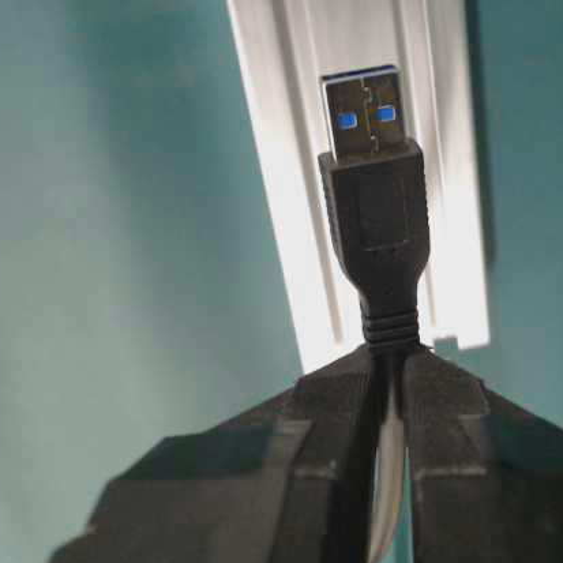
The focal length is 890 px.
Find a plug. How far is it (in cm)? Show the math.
Position in the image: (374, 164)
Endpoints: (355, 72), (403, 346)
Apparent size = sqrt((403 - 355)^2 + (346 - 72)^2) = 278 px
Actual size: about 4.9 cm
Distance = focal length * actual size / apparent size = 890 * 4.9 / 278 = 15.7 cm
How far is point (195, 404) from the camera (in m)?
0.30
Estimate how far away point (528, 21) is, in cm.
26.1
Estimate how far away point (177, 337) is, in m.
0.29
